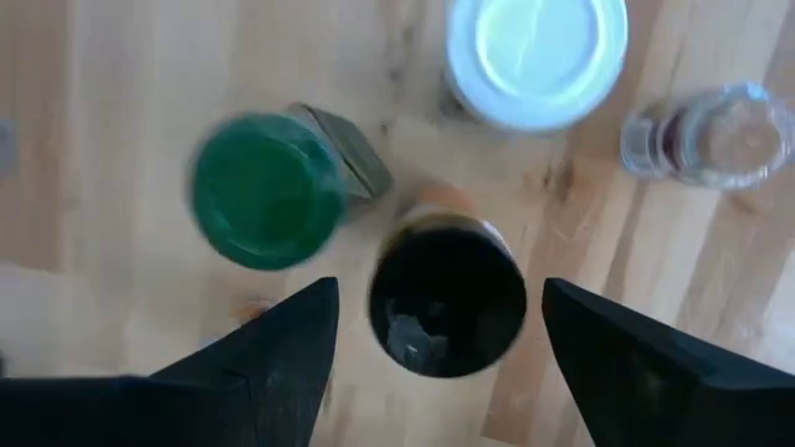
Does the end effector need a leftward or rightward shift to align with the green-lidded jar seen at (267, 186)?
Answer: left
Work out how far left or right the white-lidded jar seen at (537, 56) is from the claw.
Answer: 0.9 in to the right
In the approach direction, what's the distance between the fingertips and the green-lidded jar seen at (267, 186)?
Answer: 0.4 in
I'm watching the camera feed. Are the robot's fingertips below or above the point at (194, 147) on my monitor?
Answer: below
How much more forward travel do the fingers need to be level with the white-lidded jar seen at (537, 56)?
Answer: 0.6 in
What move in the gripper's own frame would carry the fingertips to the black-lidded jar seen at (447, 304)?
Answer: 0.0 in to the right, then 0.1 in down, then 0.1 in back
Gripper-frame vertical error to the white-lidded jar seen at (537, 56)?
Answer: 2.4 in up
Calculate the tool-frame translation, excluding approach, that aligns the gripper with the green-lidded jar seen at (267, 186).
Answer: 1.9 in to the left, then 1.1 in up
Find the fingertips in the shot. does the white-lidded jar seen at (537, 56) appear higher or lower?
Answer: higher
